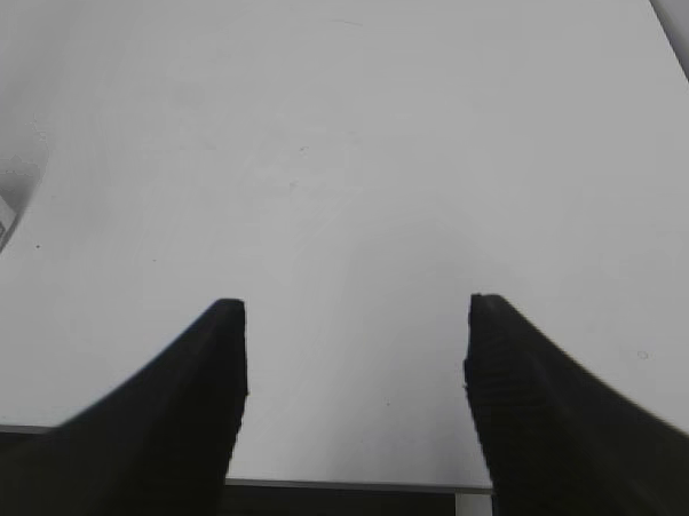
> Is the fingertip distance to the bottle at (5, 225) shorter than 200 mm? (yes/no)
No
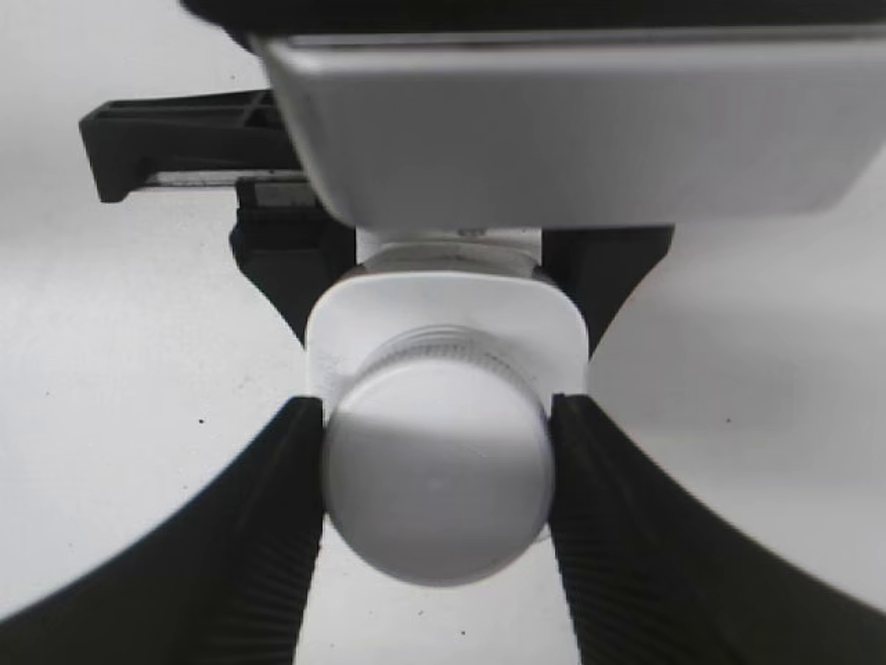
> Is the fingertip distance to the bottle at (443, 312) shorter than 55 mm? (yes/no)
Yes
